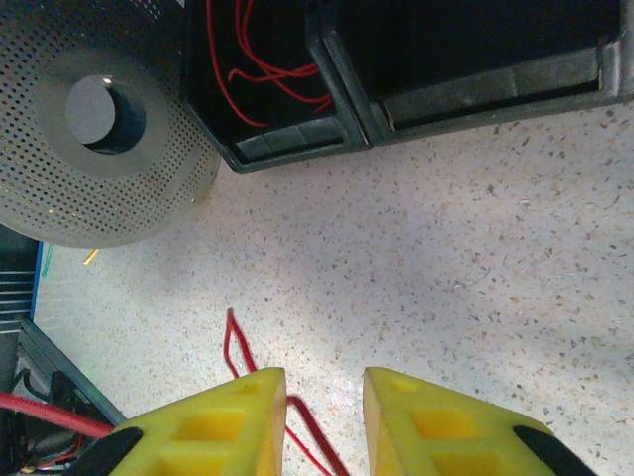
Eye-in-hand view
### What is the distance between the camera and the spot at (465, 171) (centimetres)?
I'd estimate 21.3 cm.

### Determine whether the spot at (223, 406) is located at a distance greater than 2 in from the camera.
yep

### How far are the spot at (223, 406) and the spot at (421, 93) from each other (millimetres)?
My estimate is 165 mm.

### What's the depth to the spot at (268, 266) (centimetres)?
Close to 30.6 cm.

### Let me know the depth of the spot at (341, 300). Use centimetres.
That's 26.1 cm.

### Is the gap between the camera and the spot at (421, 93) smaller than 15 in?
yep

